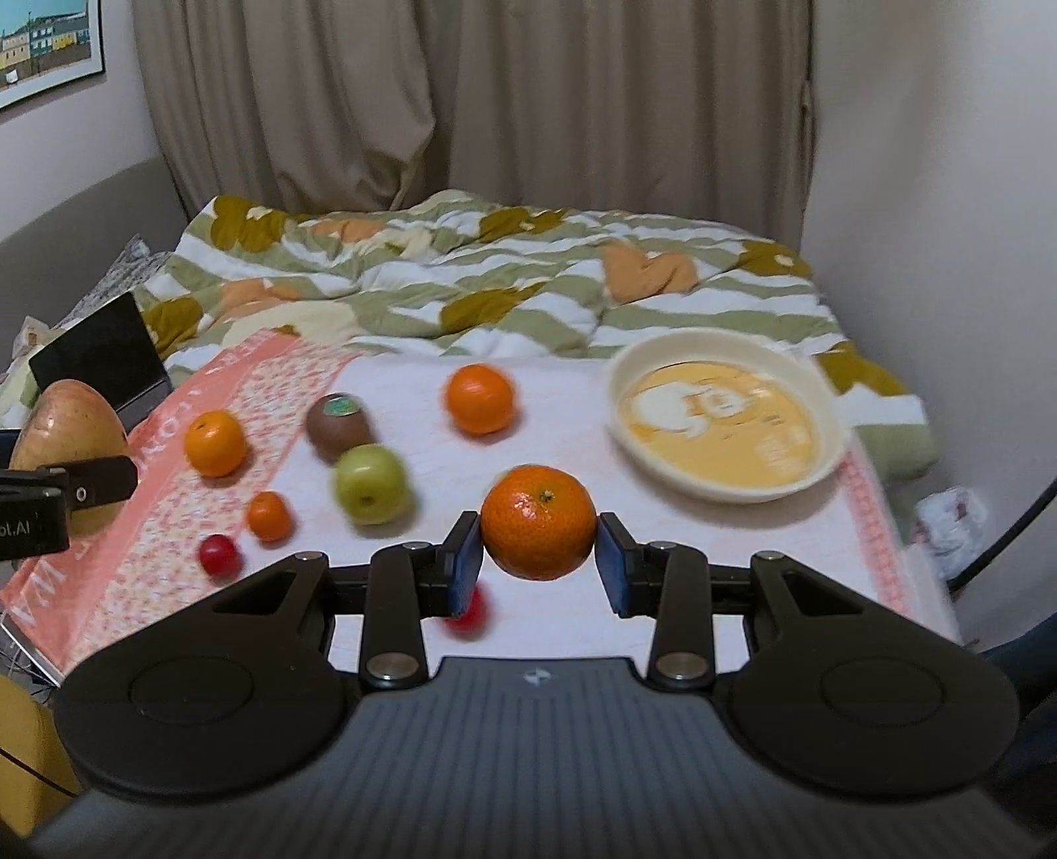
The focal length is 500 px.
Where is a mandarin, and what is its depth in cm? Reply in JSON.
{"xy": [539, 522], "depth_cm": 12.8}
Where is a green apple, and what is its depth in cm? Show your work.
Location: (370, 484)
Edges: (359, 445), (383, 524)
Span in pixels = sqrt((383 - 359)^2 + (524 - 445)^2) = 83 px
Physical span: about 5.4 cm
Distance from the camera = focal length * physical span / span in pixels = 500 * 5.4 / 83 = 32.5 cm
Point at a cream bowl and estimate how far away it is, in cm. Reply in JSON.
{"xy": [701, 341], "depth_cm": 43.5}
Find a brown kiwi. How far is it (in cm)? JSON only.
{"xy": [339, 427], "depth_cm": 35.0}
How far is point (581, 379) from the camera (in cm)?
43.8
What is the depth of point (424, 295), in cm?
93.0
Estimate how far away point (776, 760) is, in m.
0.037
